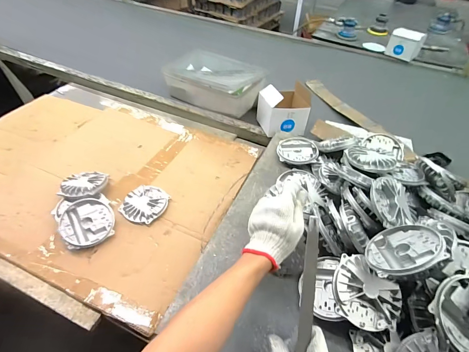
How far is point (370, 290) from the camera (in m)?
0.41
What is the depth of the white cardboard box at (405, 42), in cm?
135.0
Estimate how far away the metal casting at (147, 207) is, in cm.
68.5
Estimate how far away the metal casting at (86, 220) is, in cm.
62.8
